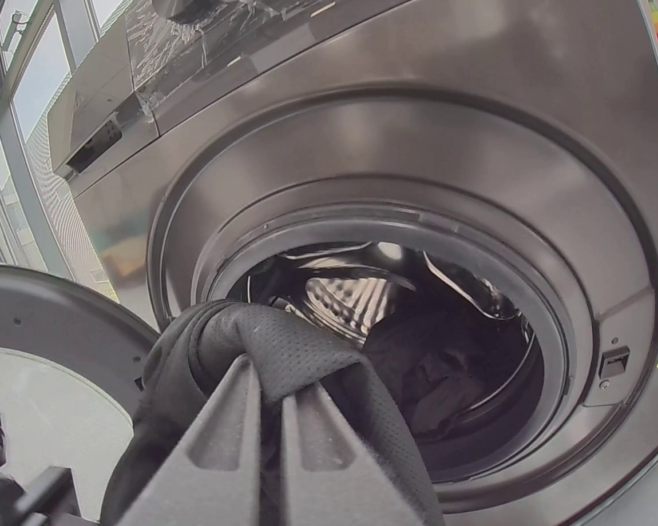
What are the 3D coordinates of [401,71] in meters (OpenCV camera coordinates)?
(0.040, -0.091, 0.128)

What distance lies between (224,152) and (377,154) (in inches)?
4.17

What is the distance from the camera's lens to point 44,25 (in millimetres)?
830

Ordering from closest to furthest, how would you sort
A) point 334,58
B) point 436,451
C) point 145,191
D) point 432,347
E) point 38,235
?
point 334,58 → point 145,191 → point 436,451 → point 432,347 → point 38,235

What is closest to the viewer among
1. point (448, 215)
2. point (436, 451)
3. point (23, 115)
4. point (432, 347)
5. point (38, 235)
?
point (448, 215)

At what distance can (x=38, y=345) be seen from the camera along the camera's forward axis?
0.673ft

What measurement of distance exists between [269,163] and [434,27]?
4.98 inches

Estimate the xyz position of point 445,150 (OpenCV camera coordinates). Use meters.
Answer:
(0.064, -0.057, 0.150)

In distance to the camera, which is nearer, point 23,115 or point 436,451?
point 436,451

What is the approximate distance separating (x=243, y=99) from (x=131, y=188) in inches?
5.83

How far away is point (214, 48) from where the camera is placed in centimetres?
13.9

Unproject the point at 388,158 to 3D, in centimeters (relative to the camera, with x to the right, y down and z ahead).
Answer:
(3.5, -5.7, 16.2)

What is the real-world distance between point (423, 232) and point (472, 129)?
0.061m

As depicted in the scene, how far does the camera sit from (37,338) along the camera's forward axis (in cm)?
20.4

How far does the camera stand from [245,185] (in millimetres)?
200

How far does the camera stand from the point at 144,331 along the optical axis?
10.89 inches

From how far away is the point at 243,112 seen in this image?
16.1 centimetres

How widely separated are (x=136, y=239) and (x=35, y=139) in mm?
2210

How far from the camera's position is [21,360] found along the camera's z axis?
198mm

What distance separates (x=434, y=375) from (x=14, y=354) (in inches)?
18.32

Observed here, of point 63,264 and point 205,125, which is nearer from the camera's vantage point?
point 205,125

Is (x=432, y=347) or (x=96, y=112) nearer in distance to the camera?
(x=96, y=112)

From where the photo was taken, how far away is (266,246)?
21.2cm
